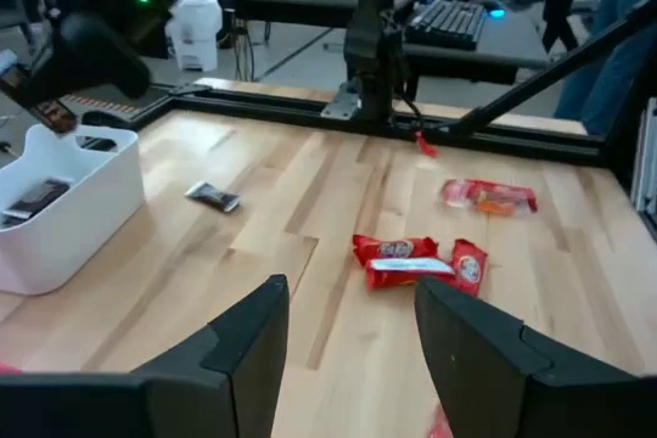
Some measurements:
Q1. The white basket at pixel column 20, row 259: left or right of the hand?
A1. Should be left.

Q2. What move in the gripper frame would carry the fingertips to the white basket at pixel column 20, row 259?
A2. The gripper should go 10.2 inches left, 3.3 inches down and 7.8 inches forward.

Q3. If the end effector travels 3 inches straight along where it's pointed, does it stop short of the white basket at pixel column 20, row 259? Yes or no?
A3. yes

